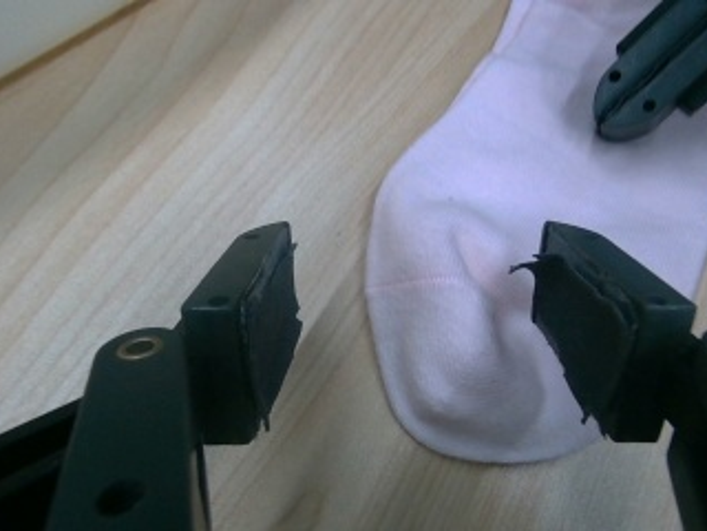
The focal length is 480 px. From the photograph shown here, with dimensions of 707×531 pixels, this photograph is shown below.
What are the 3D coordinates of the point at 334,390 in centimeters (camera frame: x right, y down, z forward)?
(-0.4, 2.9, 11.0)

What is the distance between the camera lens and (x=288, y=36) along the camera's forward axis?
0.163 metres

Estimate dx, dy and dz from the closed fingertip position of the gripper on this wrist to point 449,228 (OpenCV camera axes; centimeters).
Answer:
(0.6, -1.1, 0.2)

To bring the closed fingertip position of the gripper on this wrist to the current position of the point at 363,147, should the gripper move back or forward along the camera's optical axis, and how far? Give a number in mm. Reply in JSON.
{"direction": "forward", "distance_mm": 32}

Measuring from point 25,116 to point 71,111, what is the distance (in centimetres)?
1.2

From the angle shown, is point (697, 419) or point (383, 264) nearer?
point (697, 419)

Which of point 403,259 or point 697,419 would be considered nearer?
point 697,419

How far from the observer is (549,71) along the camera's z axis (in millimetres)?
150

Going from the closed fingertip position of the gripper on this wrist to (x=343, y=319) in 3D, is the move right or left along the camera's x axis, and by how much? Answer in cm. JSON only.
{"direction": "left", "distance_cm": 1.9}

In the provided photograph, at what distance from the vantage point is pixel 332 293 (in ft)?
0.396

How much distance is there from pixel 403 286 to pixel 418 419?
0.099 feet

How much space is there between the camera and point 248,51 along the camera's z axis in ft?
0.521

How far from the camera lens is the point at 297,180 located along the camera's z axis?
13.6 centimetres

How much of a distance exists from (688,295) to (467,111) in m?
0.081

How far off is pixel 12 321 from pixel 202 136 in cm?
6.7

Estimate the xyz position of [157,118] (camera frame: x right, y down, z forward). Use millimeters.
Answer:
(-58, -43, 145)

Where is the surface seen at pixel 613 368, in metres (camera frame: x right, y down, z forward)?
(0.038, 0.015, 0.067)

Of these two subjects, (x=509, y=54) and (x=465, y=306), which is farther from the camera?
(x=509, y=54)

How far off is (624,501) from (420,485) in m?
0.045

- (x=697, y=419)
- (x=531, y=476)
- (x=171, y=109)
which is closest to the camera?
(x=697, y=419)

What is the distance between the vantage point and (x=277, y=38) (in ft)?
0.532

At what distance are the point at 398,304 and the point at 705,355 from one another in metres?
0.062

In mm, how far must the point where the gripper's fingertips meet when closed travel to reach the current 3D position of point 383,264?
11

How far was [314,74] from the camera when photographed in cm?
15.6

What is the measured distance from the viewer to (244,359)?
0.228 feet

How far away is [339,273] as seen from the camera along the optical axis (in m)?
0.123

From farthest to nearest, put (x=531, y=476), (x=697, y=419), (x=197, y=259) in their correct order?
(x=197, y=259)
(x=531, y=476)
(x=697, y=419)
